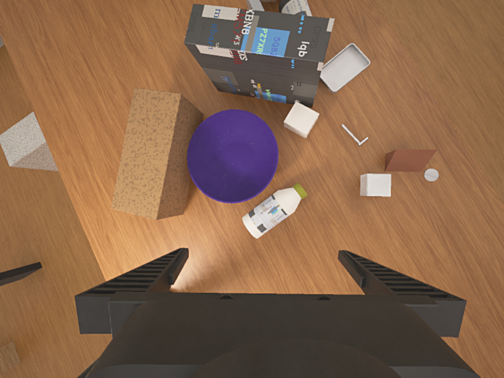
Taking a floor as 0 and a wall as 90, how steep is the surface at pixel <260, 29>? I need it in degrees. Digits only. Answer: 0
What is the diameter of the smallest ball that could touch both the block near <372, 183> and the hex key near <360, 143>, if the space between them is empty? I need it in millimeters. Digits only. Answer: 55
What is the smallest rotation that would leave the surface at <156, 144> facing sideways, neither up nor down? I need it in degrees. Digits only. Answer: 90
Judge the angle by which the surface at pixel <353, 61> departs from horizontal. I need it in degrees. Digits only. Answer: 0
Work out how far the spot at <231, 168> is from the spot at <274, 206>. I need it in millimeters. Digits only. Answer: 128
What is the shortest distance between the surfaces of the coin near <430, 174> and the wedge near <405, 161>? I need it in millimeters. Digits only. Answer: 5
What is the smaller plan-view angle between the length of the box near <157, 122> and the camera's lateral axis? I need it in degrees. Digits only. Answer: 78
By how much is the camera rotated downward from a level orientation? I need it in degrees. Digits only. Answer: 80
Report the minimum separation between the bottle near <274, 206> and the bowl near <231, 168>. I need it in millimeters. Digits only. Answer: 21
